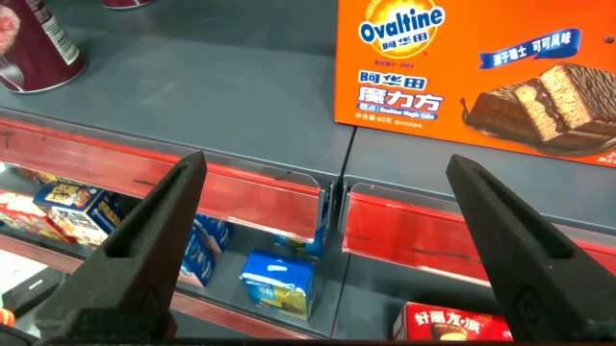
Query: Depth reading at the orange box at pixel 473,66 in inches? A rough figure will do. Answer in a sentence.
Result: The orange box at pixel 473,66 is at a depth of 7 in.
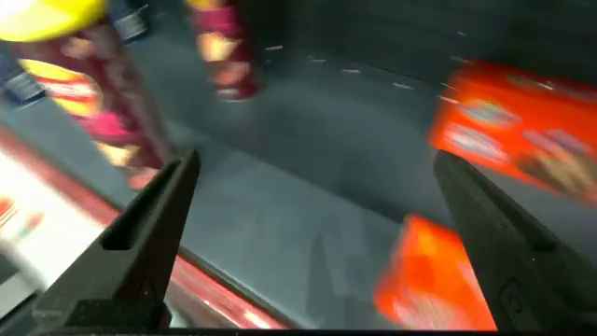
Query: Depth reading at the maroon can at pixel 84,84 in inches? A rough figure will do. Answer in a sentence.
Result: The maroon can at pixel 84,84 is at a depth of 8 in.
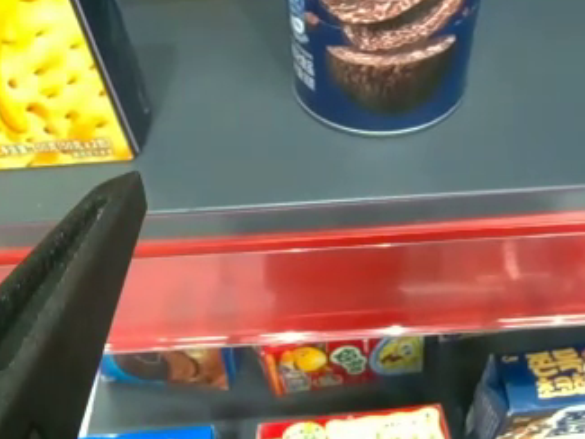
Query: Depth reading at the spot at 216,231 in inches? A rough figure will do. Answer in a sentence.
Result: The spot at 216,231 is at a depth of 8 in.
